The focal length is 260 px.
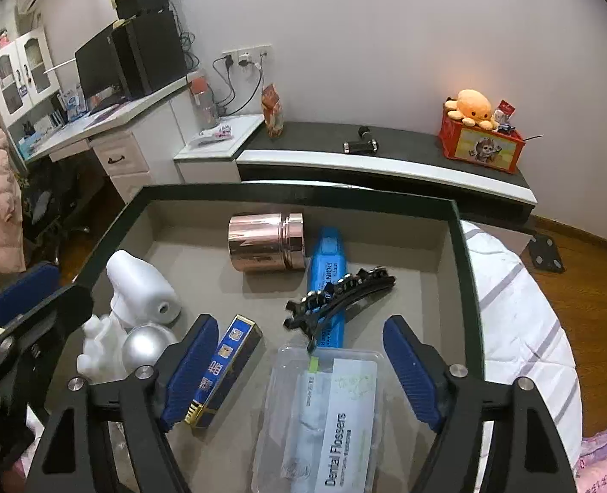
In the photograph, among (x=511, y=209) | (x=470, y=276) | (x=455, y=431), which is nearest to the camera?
(x=455, y=431)

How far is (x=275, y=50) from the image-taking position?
887 millimetres

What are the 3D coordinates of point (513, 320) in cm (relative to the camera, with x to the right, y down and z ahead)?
(16.7, 5.8, 15.4)

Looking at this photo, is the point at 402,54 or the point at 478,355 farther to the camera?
the point at 402,54

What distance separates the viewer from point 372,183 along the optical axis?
0.863 meters

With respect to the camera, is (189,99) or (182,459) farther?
(189,99)

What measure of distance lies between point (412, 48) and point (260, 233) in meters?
1.056

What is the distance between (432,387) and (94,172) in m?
2.631

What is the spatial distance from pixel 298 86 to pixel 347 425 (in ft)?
3.904

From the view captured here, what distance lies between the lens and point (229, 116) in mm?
1164

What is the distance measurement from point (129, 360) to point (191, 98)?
1.211 m

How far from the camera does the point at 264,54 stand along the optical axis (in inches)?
35.74

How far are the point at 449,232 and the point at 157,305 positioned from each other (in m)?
0.211

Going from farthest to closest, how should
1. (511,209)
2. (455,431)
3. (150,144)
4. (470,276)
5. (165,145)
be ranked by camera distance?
(165,145), (150,144), (511,209), (470,276), (455,431)

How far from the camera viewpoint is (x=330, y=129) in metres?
1.038

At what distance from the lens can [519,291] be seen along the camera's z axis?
0.555ft

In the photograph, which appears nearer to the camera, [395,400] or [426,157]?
[395,400]

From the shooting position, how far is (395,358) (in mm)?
93

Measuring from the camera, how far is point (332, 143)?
954 mm

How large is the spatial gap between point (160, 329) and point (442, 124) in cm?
117.1

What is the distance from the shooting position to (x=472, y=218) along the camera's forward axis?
2.750ft

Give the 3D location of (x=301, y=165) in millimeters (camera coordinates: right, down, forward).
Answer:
(-5, -280, 880)

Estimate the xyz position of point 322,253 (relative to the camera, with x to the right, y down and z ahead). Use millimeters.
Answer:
(14, 5, 195)
